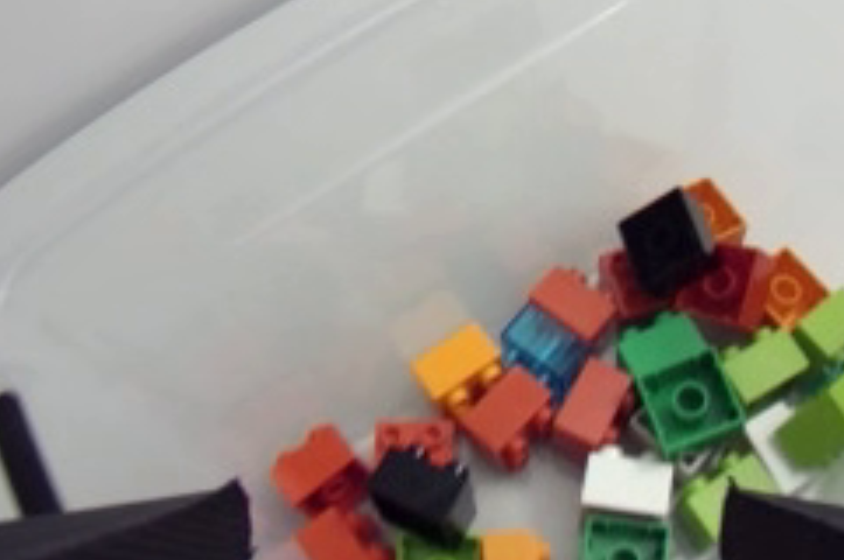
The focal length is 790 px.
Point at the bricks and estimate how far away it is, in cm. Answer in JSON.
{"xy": [621, 397], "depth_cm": 29.4}
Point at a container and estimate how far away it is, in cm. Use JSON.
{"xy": [274, 190], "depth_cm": 21.7}
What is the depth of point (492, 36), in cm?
22.9
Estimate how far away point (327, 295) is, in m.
0.26
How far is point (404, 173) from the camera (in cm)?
24.3
